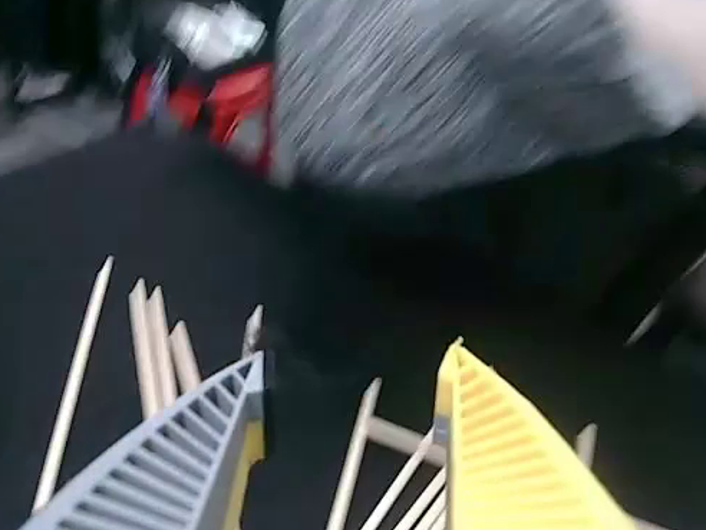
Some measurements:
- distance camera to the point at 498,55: 31 cm.
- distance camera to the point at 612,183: 46 cm.
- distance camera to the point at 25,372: 35 cm.
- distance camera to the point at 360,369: 40 cm.
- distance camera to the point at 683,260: 48 cm.
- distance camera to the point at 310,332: 41 cm.
